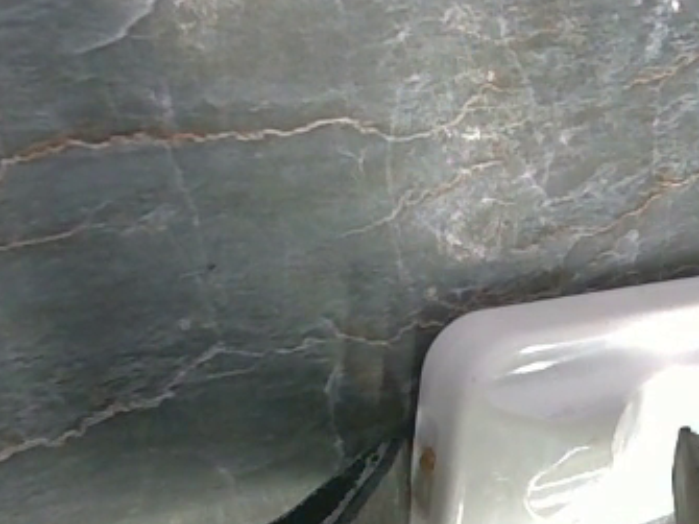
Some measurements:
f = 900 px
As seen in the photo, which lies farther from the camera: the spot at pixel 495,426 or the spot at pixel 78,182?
The spot at pixel 495,426.
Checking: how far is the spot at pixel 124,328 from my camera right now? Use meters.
0.121 m.
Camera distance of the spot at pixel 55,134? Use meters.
0.109 m.
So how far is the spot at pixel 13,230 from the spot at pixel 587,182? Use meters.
0.084 m.
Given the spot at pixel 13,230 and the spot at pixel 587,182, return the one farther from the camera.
The spot at pixel 587,182.
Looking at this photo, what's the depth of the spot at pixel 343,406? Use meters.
0.142 m.
